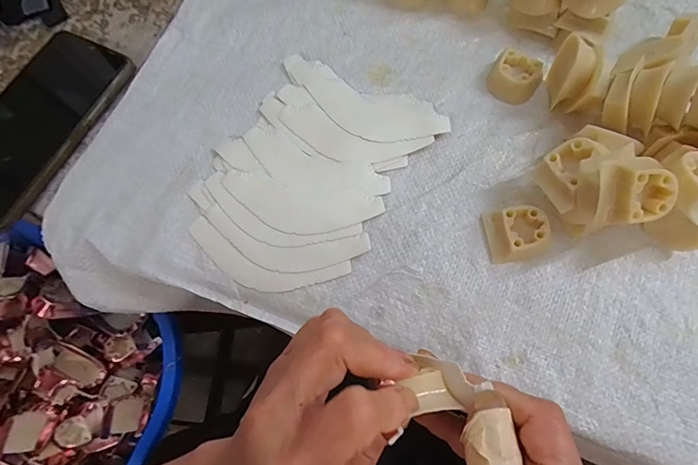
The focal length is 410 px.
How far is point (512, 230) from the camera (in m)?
0.278
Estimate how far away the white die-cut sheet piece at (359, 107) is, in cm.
32.3
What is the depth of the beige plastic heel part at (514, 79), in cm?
32.1
